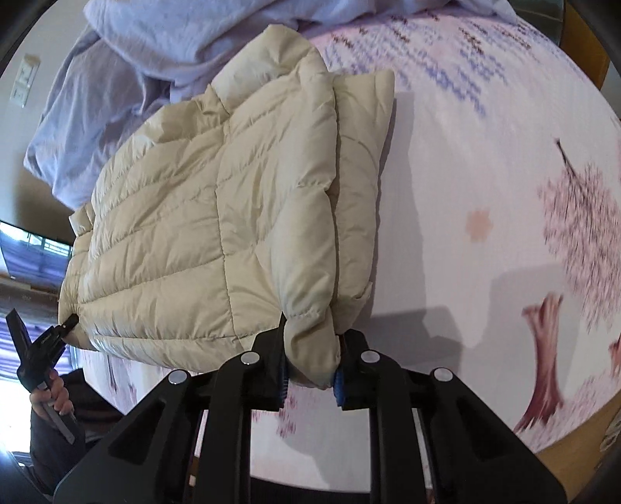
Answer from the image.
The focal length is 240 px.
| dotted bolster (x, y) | not in frame |
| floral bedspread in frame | yep |
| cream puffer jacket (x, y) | column 217, row 217 |
